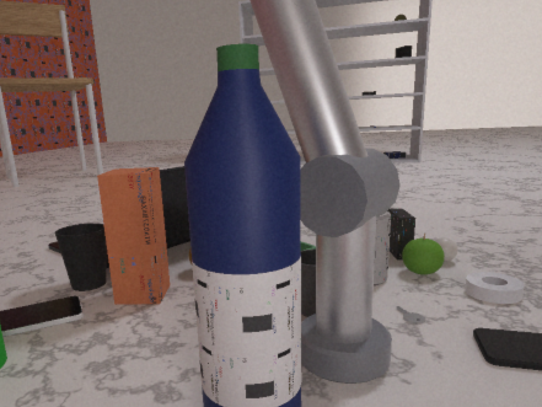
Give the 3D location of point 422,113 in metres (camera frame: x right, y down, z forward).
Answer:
(0.691, -0.407, 2.050)

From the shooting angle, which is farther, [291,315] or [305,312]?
[305,312]

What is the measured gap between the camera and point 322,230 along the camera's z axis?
401 millimetres

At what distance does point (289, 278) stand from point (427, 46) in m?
1.954

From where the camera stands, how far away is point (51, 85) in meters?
1.839

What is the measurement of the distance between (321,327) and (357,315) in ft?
0.136

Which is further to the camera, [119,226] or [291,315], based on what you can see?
[119,226]

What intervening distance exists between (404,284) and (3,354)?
559 millimetres

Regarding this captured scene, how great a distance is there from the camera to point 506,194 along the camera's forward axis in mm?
1302

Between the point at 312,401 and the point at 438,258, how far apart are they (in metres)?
0.372

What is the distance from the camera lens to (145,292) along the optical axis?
23.47 inches

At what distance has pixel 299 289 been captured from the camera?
13.01 inches

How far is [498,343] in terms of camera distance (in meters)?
0.479

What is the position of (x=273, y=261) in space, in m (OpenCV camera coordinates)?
(0.002, 0.042, 0.300)

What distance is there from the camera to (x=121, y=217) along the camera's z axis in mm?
572

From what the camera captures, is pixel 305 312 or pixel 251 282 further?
pixel 305 312

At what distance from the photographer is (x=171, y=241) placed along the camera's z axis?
85.8 centimetres

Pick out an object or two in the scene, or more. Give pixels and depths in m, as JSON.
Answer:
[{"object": "cup", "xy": [84, 255], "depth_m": 0.632}, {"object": "box", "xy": [401, 231], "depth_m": 0.760}]
